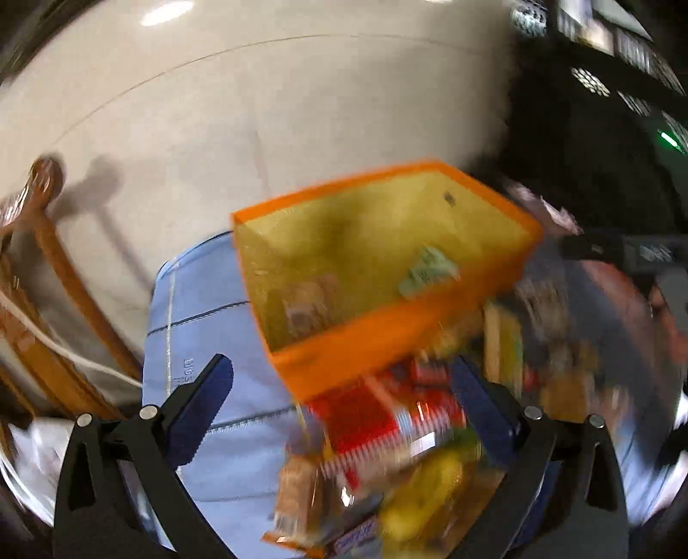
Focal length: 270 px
Measured from the camera, the orange bin at (379, 275) is 35.7 cm away.
The depth of the blue-covered counter at (202, 309) is 34.1 cm.
The depth of the red packet at (366, 413) is 17.7 cm.
Relative to the camera, the pale green packet at (426, 268) is deeper than the brownish packet at (301, 309) by 5.4 cm.
